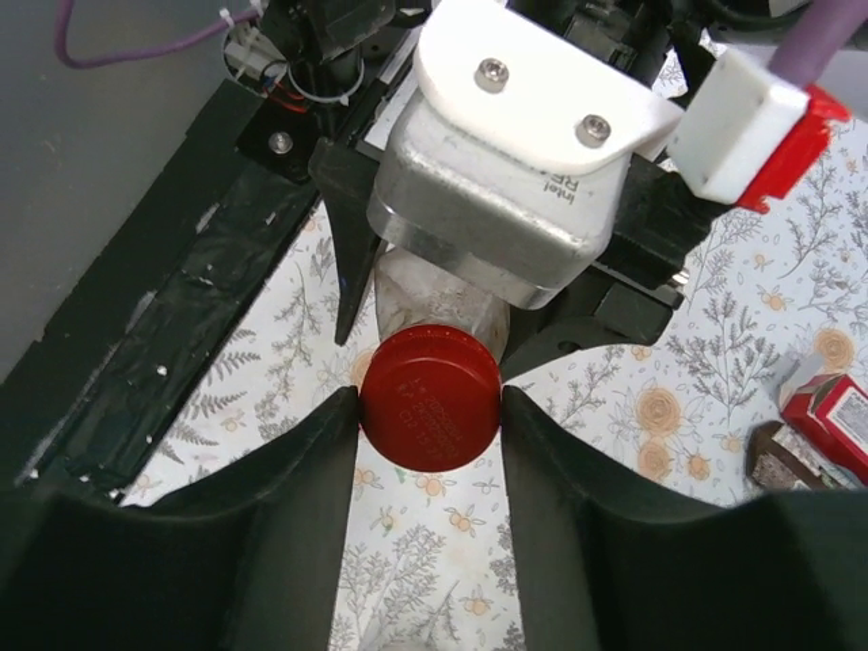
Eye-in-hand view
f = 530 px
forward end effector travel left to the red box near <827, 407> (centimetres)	14
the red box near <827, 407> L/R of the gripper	right
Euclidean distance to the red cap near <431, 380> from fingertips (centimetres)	1
